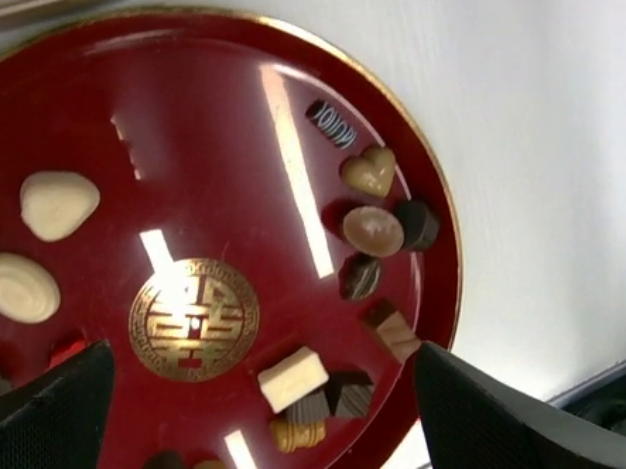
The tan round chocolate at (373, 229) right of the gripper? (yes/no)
yes
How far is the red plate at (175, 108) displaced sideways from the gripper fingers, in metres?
left by 0.042
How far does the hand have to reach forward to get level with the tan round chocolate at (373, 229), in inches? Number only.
5.2
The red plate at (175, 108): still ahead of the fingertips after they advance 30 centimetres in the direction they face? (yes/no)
no
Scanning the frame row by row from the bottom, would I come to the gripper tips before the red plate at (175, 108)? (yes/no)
yes
